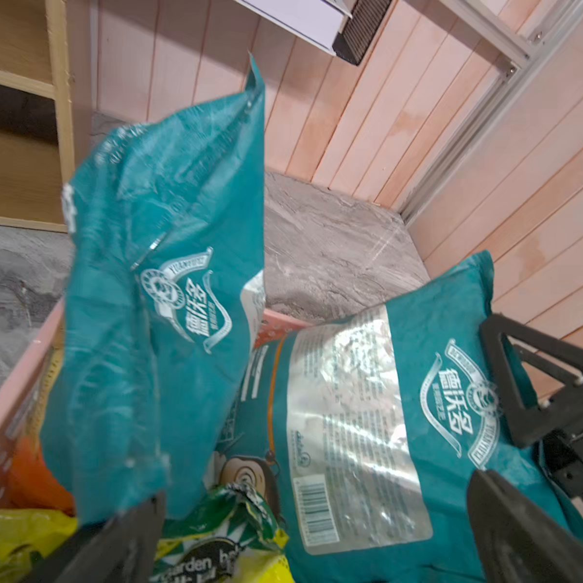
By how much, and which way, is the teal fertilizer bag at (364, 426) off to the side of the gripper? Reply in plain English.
My estimate is 32 mm right.

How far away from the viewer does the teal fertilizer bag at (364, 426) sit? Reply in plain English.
The depth is 217 mm.

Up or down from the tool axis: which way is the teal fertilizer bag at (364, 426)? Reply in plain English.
The gripper should go down.

